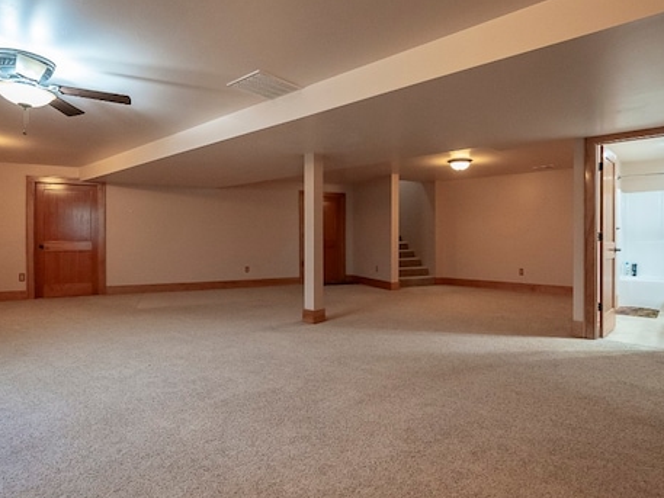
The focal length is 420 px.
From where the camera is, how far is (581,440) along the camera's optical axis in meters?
1.95

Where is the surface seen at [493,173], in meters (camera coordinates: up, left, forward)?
(1.41, -3.02, 7.54)

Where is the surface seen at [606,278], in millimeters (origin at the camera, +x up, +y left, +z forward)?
(-301, -2870, 4136)

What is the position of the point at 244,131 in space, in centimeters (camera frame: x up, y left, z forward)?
(110, 79, 396)

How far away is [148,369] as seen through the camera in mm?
3295

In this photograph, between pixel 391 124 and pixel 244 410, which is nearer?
pixel 244 410

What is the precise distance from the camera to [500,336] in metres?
4.09

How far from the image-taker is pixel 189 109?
3.96m

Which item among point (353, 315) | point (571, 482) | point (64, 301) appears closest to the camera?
point (571, 482)

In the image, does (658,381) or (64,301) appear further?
(64,301)

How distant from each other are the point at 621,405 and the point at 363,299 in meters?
4.54

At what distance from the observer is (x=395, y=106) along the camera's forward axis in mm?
3033

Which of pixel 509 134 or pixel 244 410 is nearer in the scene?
pixel 244 410

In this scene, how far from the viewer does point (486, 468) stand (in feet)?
5.74

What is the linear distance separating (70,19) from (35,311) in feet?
16.2

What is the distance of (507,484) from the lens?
1.63 meters

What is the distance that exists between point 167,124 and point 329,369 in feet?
10.2

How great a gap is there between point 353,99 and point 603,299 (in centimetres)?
325

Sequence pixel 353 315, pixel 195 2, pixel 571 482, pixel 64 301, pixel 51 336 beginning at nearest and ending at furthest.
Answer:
pixel 571 482, pixel 195 2, pixel 51 336, pixel 353 315, pixel 64 301

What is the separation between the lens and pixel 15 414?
2.52m

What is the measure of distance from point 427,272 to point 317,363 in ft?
19.3

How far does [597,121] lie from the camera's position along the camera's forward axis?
3356mm

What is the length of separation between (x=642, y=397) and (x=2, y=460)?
11.3ft
